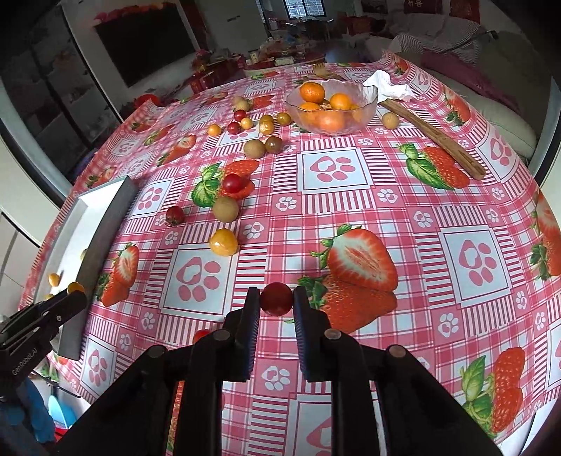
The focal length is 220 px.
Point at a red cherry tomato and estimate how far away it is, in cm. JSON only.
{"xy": [276, 299], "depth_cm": 11.5}
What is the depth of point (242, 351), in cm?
6.8
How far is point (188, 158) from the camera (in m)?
0.307
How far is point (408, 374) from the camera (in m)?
0.049
